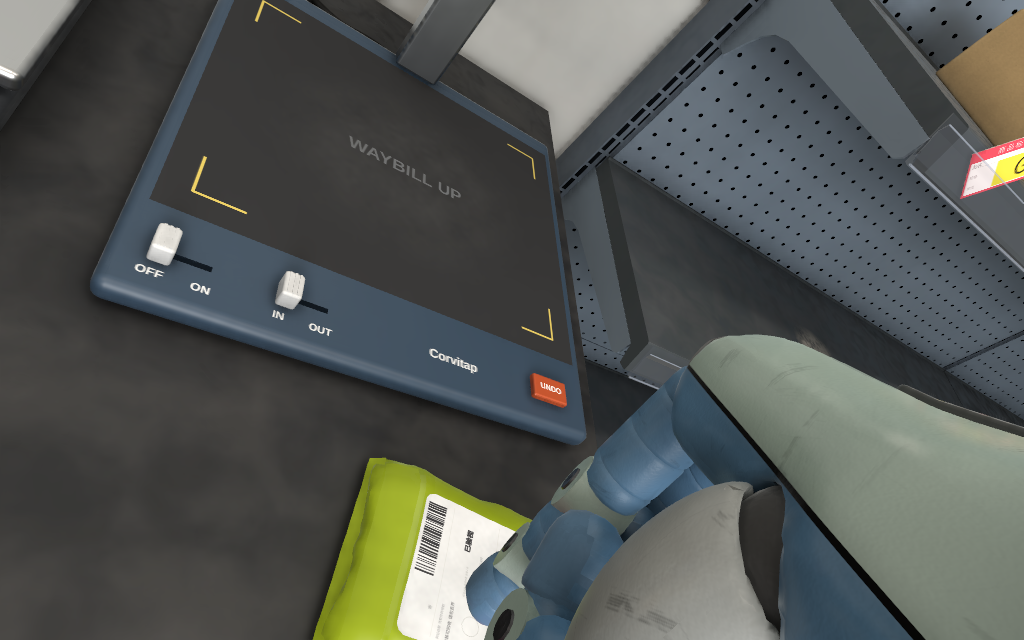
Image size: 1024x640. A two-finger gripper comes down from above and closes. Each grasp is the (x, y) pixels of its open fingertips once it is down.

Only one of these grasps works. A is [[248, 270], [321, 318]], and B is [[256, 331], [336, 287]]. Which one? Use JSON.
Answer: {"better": "A", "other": "slips"}

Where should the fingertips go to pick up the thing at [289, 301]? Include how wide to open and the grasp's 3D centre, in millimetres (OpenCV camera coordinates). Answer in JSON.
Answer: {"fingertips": [[258, 283], [313, 304]], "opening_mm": 34, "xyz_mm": [-135, -15, 384]}

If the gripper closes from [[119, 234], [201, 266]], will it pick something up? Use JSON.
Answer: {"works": true}

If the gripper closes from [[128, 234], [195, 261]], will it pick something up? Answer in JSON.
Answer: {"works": true}

